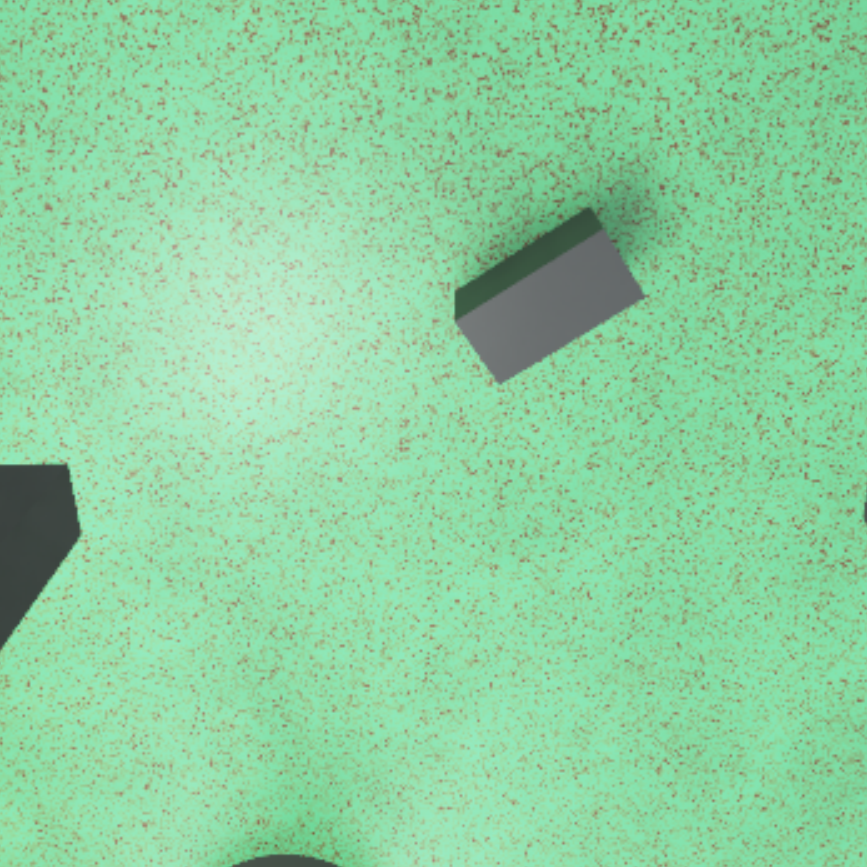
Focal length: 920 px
From fingertips to the block, what's the distance?
[A] 19.7cm [B] 40.0cm [C] 4.8cm [D] 9.7cm
Answer: [A]
Estimate how much forward motion is left before the fingertips draw level with the point at x=328, y=775.
[A] 6.0cm [B] 22.6cm [C] 9.4cm [D] 14.5cm
Answer: [B]
Sideways distance, fingertips to the point at x=328, y=775?
[A] left: 6.2cm [B] right: 6.2cm
Answer: [A]
Camera frame question: should the TCP go up or down to point at the point at x=328, y=775?
[A] up [B] down
Answer: [B]
